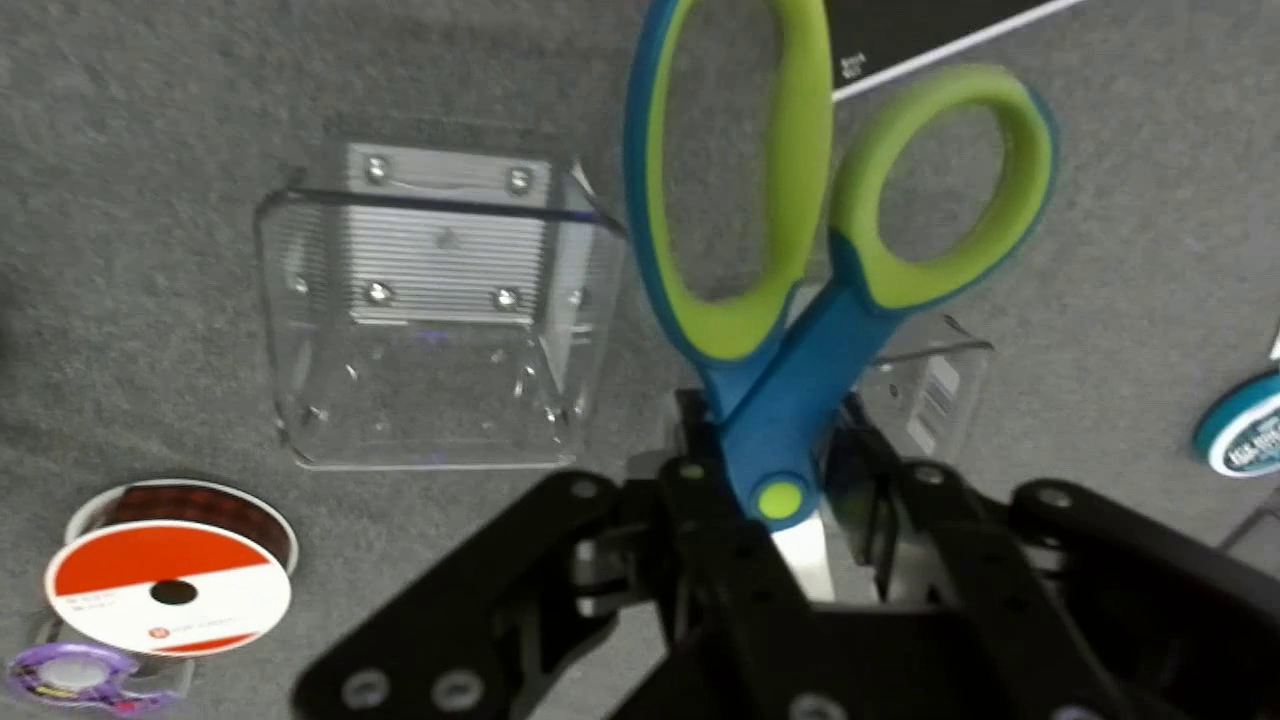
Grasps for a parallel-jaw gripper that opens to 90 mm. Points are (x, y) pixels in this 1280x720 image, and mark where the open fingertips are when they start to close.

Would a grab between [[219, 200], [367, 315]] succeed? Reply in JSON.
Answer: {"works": true}

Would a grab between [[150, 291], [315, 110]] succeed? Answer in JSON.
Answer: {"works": false, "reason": "slips"}

